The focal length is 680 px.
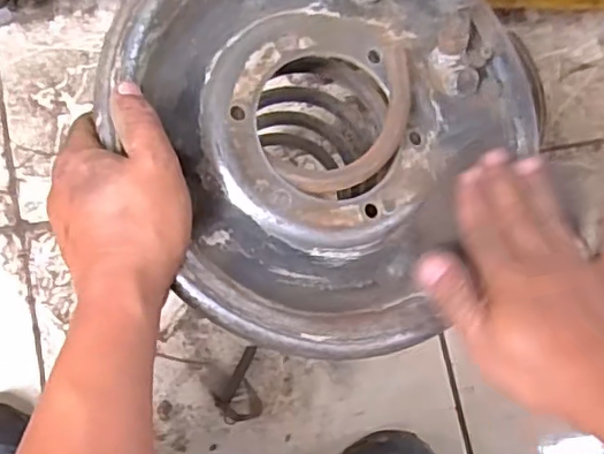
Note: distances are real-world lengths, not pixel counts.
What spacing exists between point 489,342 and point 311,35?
8.24 inches

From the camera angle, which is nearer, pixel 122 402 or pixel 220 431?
pixel 122 402

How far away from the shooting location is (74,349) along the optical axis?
0.289 m

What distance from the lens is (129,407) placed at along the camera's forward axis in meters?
0.281

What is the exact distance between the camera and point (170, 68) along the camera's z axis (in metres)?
0.411

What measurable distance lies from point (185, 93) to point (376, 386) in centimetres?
38.9

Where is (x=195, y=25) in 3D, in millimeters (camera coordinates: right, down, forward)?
(-67, -122, 428)

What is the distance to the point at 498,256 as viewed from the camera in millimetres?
408

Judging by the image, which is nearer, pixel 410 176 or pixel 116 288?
pixel 116 288

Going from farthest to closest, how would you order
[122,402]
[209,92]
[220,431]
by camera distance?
[220,431] > [209,92] > [122,402]

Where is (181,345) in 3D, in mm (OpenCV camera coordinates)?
(-121, 117, 661)

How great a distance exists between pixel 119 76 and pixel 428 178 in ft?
0.641

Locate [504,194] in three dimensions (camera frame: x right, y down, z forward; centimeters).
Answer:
(11.8, -1.8, 43.2)

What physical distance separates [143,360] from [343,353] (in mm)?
128

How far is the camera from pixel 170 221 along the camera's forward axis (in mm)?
336

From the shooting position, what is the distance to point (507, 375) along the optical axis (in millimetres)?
366

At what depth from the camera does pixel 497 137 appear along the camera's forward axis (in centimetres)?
45.4

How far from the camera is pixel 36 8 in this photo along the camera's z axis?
2.310ft

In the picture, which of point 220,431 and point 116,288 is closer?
point 116,288

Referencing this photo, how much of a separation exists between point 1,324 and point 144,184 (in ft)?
1.240

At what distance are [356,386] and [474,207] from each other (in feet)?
1.001

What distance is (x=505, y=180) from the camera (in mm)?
436

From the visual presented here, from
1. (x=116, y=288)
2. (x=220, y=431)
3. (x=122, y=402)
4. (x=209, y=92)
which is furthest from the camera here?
(x=220, y=431)
